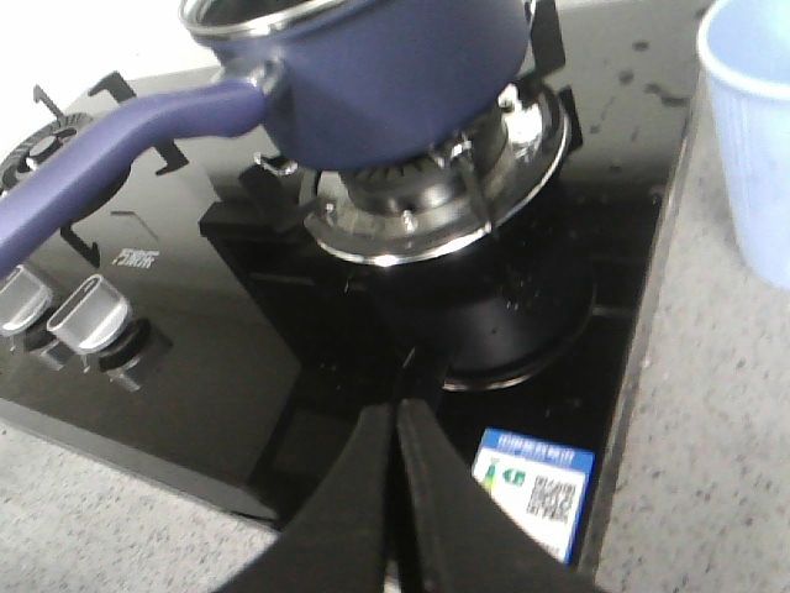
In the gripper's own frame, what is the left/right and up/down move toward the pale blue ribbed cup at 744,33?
The gripper should go 12.7 cm to the right and 7.8 cm up.
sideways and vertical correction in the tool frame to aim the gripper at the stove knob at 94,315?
To line the gripper up with the stove knob at 94,315 in its own frame, it should move 19.0 cm to the left and 8.3 cm down.
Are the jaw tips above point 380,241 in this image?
No.
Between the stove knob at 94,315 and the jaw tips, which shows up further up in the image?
The stove knob at 94,315 is further up in the image.
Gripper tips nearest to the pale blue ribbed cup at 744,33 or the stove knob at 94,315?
It's the pale blue ribbed cup.
